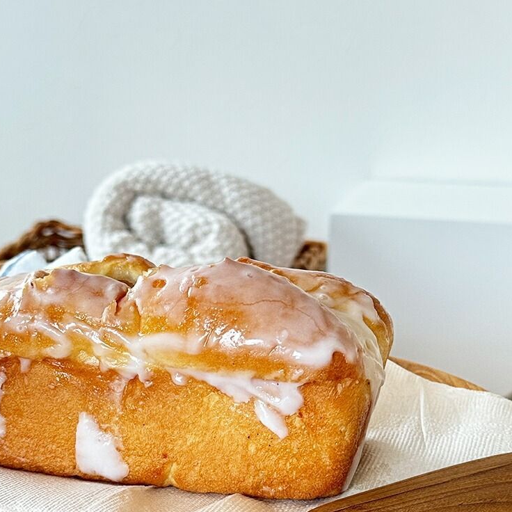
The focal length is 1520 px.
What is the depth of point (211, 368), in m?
0.591
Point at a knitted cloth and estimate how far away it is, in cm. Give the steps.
Location: (188, 216)
Edges: (88, 207), (304, 227)
Size in pixels = √((304 − 88)² + (227 − 207)²) = 217 px
Real size ≈ 15.8 cm
Distance = focal length × real size ÷ size in pixels = 1520 × 15.8 ÷ 217 = 110.7 cm
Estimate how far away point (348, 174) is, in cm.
127.9
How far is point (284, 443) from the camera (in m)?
0.592
